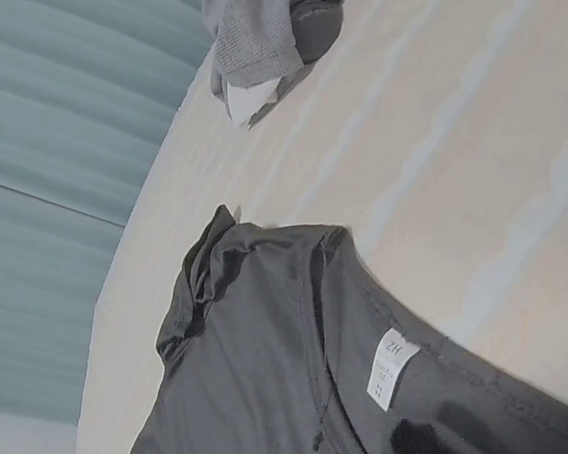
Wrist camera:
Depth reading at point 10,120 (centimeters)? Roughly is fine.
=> 130 cm
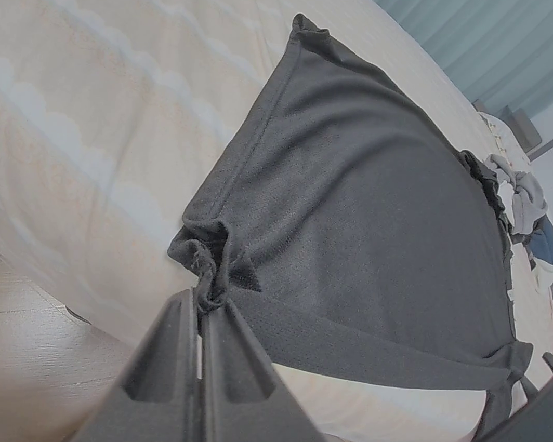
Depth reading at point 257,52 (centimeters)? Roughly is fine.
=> 22 cm
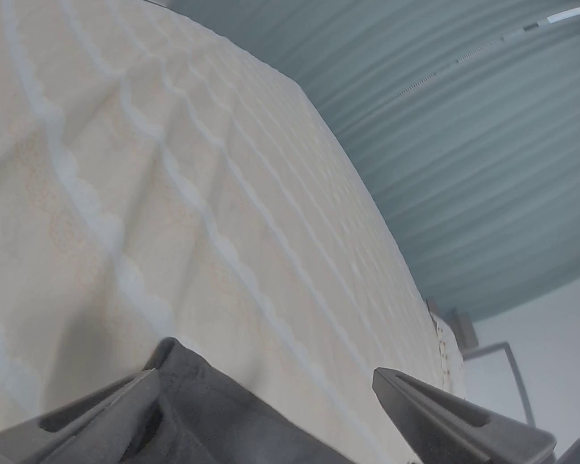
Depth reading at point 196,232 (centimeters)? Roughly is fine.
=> 16 cm
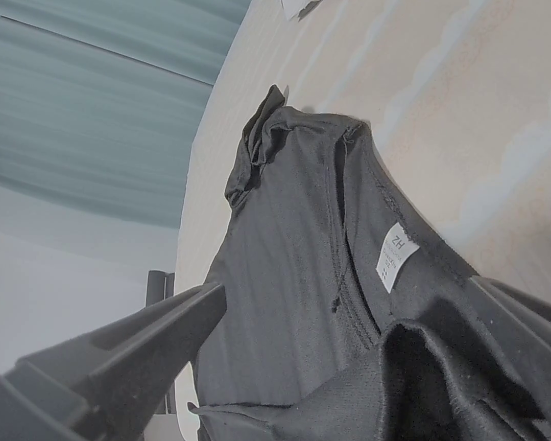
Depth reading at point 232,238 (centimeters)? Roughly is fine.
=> 39 cm
